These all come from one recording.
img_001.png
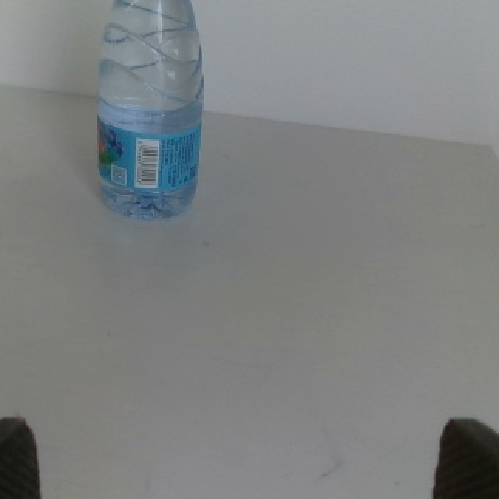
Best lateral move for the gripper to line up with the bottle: left.
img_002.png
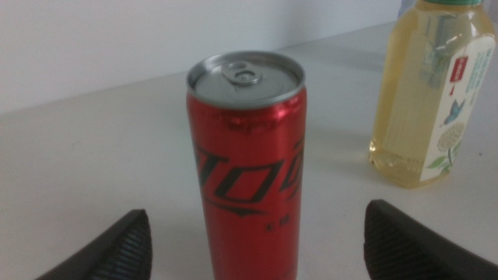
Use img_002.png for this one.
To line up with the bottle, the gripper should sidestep right.
